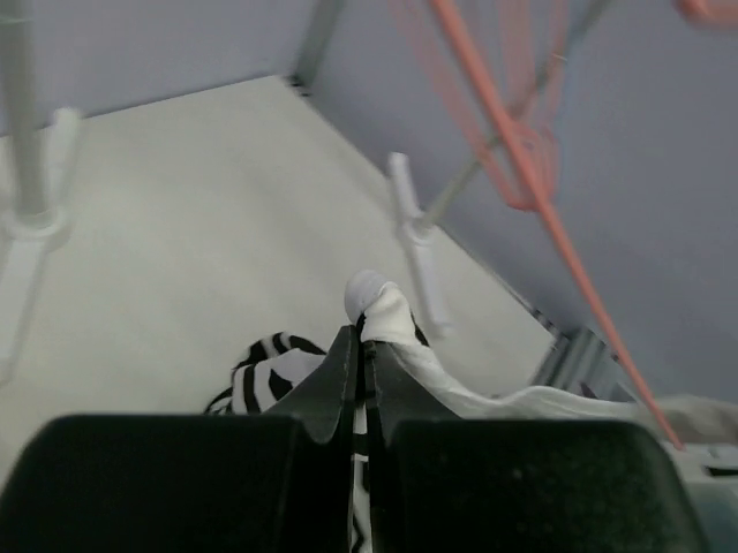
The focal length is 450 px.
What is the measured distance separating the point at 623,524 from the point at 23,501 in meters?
0.041

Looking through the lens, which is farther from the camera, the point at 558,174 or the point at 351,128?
the point at 351,128

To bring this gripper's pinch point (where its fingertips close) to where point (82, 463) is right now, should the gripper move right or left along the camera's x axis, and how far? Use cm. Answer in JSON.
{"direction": "left", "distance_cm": 1.9}

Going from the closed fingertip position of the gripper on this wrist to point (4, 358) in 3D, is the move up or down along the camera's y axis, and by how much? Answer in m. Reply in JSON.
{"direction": "down", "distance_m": 0.055}

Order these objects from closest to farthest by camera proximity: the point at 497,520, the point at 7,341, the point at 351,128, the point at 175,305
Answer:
the point at 497,520 → the point at 7,341 → the point at 175,305 → the point at 351,128

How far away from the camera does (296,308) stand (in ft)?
1.920

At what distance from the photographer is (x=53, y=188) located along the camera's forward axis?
53.3 cm

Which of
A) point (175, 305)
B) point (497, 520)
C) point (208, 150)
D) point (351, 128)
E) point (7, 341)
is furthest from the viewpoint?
point (351, 128)

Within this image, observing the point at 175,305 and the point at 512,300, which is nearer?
the point at 175,305

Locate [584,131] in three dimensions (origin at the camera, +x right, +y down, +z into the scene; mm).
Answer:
(313, -219, 655)

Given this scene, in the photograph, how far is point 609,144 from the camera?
64.4 cm

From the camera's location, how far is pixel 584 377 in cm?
73.7

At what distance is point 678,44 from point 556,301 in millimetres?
430

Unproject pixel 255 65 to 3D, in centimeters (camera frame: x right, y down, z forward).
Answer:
(-21.5, -40.3, 83.3)

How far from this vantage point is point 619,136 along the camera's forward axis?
63.0cm

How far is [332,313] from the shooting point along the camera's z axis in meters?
0.604

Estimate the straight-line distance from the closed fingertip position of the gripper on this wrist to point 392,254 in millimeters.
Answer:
569

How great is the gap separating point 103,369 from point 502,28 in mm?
677

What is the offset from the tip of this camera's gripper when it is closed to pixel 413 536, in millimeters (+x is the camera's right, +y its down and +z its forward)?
(5, -1, -117)

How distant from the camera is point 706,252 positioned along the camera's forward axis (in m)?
0.644

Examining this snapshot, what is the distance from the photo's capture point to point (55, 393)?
42.2 cm

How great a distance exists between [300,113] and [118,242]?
0.426 meters

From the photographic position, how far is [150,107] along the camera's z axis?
676mm

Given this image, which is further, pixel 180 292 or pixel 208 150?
pixel 208 150

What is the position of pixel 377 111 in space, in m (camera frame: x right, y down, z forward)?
(0.013, -0.315, 0.833)

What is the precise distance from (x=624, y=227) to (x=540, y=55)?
0.943 ft

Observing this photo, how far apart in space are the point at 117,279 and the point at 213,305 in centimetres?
11.0
